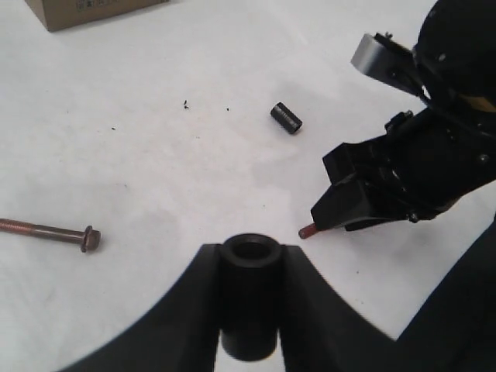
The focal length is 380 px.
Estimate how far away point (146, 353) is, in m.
0.06
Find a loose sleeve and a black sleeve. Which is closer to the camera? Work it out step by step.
Loose sleeve: at (287, 118), depth ≈ 39.4 cm
Black sleeve: at (249, 298), depth ≈ 10.1 cm
Depths: 10.1 < 39.4
Answer: black sleeve
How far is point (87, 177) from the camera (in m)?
0.32
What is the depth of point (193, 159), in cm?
35.3
